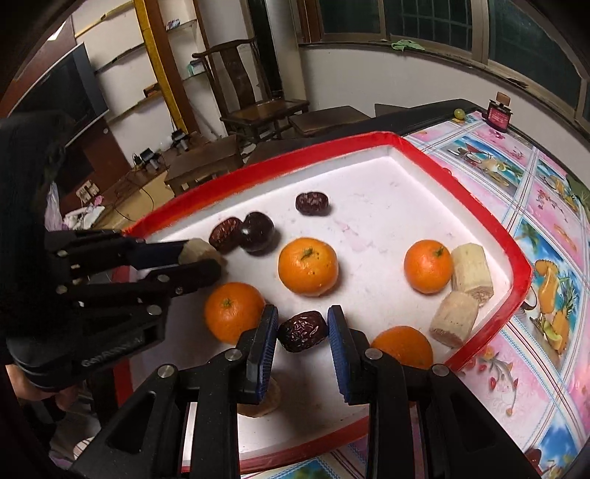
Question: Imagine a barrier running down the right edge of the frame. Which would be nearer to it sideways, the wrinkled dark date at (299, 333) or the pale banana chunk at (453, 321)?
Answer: The pale banana chunk

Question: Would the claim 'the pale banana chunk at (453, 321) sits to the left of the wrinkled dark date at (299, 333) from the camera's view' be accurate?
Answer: No

